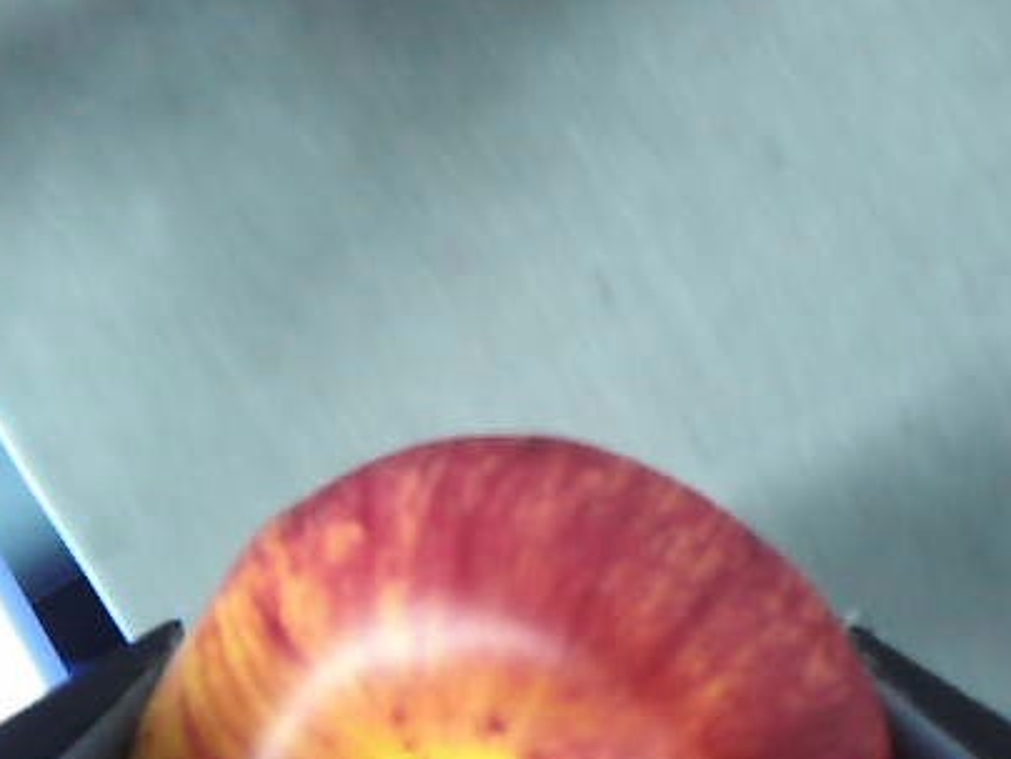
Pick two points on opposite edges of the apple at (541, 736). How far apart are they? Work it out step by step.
Actual size ≈ 6.8 cm
Endpoints: (136, 736), (887, 736)
Apparent size = 887 - 136 = 751 px
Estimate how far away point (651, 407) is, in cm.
36.0
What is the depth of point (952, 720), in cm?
10.6
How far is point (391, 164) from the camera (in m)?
0.369
